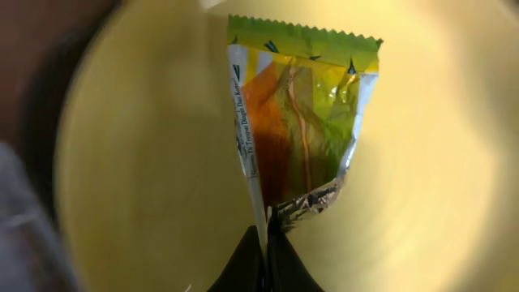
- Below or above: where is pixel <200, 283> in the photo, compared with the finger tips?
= below
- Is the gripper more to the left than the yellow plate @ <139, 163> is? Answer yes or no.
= no
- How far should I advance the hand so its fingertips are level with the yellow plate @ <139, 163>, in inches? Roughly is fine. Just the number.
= 1
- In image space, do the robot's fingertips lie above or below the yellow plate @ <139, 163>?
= below
